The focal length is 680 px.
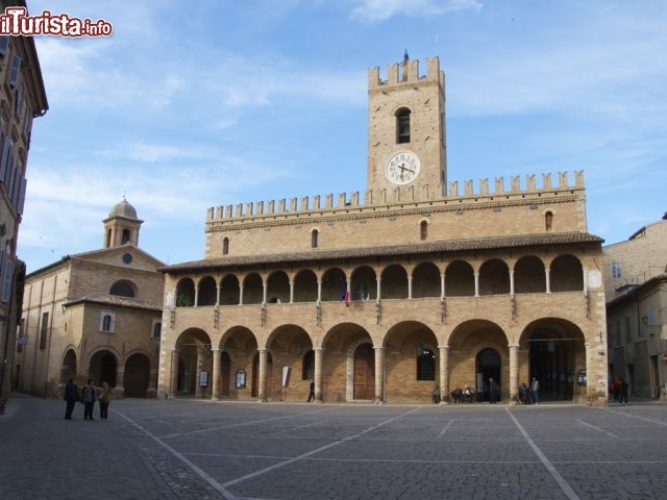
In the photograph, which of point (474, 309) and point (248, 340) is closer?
point (474, 309)

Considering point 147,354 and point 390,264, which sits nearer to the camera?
point 390,264

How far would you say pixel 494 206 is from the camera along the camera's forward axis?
115ft

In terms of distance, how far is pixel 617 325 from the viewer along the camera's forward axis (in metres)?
38.9

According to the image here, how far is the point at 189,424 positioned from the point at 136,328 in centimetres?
2420

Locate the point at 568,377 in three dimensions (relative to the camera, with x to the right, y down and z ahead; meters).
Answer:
(11.07, 6.01, 32.16)

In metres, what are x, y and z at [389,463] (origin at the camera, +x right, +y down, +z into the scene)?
(0.90, 3.42, 10.96)

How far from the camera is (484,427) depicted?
58.1 feet

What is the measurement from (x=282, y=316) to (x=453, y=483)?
26.0 metres

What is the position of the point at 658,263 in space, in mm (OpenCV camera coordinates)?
(19906, 798, 41873)

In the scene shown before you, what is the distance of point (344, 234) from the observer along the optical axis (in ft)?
124

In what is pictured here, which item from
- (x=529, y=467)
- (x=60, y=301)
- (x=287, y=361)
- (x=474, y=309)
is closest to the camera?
(x=529, y=467)

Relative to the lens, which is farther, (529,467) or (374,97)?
(374,97)

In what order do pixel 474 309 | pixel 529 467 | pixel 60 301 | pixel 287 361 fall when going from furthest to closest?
pixel 60 301 → pixel 287 361 → pixel 474 309 → pixel 529 467

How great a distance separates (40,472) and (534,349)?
95.8 feet

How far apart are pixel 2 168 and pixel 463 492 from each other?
1616cm

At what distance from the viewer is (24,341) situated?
132 feet

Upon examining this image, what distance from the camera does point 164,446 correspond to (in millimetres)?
13310

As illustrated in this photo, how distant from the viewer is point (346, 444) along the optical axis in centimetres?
1393

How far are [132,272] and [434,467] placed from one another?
128ft

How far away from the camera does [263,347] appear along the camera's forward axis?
114 feet

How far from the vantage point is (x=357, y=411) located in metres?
25.7

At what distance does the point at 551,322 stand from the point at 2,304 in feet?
75.8
